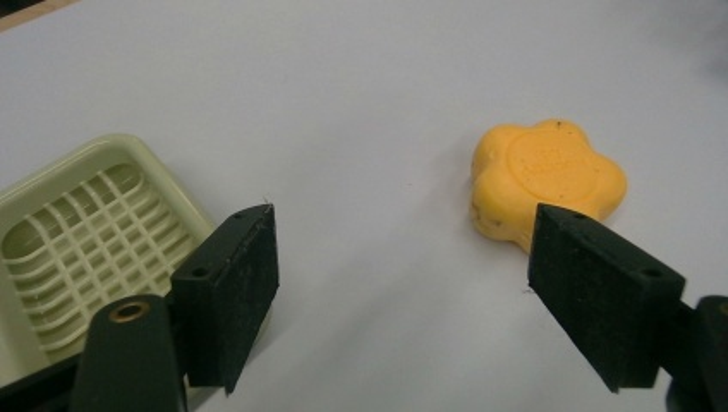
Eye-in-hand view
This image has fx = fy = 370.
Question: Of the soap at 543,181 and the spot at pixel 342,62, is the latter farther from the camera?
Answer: Yes

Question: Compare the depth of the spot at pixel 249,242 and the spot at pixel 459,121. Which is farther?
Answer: It's the spot at pixel 459,121.

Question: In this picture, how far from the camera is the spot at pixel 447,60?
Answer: Somewhere near 24.2cm.

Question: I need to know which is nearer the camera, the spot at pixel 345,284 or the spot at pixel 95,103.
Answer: Pretty sure it's the spot at pixel 345,284.

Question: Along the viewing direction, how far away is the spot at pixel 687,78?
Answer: Approximately 22.4cm.

